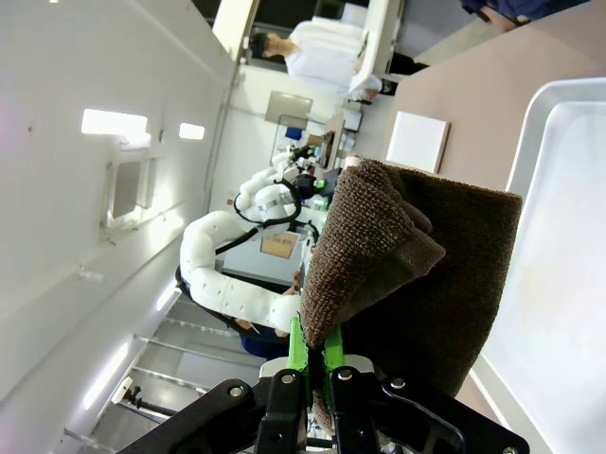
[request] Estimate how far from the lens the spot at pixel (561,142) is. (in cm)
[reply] approx. 30.3 cm
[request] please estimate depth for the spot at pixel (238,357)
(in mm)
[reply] approx. 4392 mm
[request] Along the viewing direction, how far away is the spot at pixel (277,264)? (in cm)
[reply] approx. 599.7 cm
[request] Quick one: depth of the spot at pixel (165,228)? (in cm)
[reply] approx. 424.5 cm
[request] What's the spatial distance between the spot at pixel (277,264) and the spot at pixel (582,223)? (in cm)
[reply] approx. 580.3 cm
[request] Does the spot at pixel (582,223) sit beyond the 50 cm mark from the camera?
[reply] no
